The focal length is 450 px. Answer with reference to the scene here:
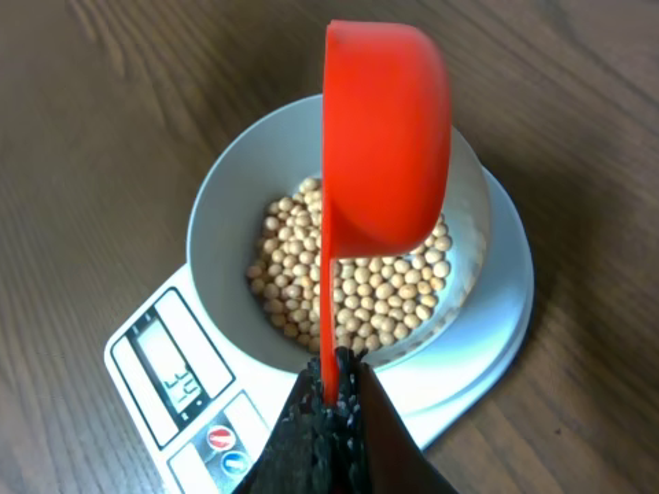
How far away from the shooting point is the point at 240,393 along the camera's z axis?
22.1 cm

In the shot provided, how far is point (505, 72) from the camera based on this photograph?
27.6 cm

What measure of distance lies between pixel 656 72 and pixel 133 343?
33.4 cm

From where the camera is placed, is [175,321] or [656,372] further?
[175,321]

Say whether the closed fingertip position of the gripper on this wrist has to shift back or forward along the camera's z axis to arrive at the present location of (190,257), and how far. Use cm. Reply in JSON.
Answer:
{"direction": "forward", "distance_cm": 8.4}

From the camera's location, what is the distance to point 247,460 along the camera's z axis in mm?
209

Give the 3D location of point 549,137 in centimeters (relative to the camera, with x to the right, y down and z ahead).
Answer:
(12.6, -6.2, 25.4)

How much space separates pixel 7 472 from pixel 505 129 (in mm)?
357

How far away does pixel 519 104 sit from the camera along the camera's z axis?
266 millimetres

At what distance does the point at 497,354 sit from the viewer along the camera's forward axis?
0.184 meters

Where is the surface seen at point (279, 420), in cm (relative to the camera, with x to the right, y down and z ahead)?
(-0.9, 3.0, 7.8)

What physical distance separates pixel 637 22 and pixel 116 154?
1.175ft

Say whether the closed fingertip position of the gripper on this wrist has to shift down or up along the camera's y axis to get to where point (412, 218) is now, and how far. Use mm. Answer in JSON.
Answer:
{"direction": "up", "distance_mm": 41}

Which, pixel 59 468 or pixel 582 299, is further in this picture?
pixel 59 468

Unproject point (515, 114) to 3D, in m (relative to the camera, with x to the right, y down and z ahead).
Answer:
(0.110, -0.079, 0.264)

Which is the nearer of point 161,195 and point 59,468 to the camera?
point 59,468

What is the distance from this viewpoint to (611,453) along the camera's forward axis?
0.194 m

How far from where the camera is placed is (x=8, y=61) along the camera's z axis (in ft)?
1.344

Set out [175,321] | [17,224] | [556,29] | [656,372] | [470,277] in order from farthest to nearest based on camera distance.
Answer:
[17,224]
[556,29]
[175,321]
[656,372]
[470,277]

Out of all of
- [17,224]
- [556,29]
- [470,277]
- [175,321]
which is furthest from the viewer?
[17,224]

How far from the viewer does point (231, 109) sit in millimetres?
320

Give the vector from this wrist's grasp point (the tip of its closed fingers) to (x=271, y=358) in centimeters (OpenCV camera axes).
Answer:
(-2.0, 0.7, 6.9)

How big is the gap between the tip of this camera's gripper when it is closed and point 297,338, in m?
0.102

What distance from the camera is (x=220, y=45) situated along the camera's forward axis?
1.140 feet

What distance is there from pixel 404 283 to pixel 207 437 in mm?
124

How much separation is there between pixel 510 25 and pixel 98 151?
307 mm

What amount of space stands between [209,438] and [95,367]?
10.1 centimetres
